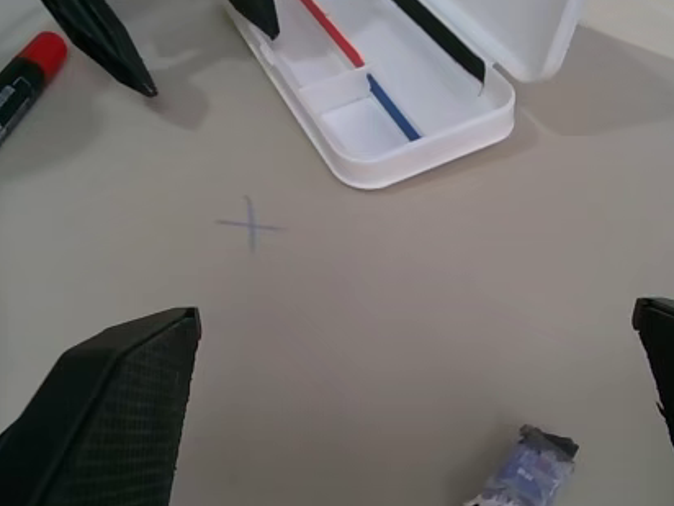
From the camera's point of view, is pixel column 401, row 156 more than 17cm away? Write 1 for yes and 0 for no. 1
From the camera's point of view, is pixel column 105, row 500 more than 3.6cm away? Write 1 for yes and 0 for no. 1
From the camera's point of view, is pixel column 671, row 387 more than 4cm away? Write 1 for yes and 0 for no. 1
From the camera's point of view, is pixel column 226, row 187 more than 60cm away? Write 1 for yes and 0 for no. 0
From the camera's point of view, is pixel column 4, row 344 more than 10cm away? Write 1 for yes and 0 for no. 1
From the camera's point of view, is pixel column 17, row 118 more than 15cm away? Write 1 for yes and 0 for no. 1
